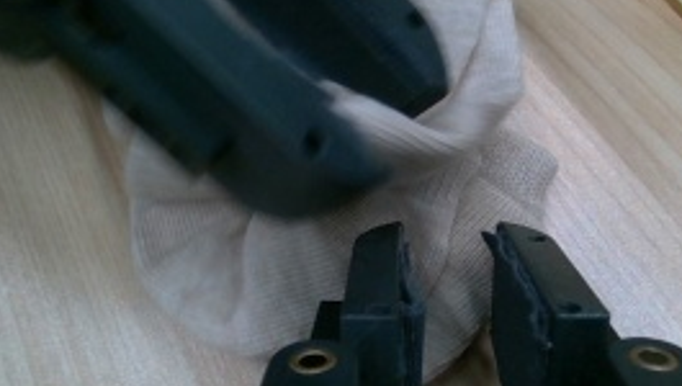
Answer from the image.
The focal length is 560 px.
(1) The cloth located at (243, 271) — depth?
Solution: 10.6 centimetres.
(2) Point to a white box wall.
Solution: There isn't a white box wall in this view.
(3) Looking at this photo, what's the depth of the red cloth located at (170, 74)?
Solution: I can't see the red cloth here.
